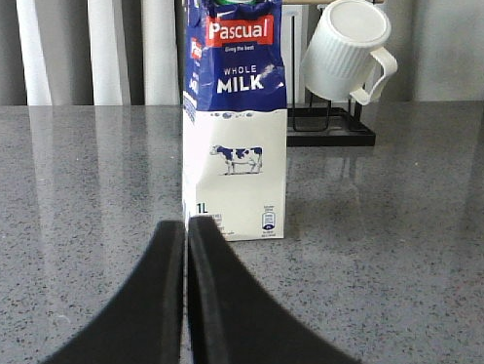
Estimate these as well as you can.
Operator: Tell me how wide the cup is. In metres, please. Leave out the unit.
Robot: 0.098
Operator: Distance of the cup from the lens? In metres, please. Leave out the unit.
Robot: 0.520
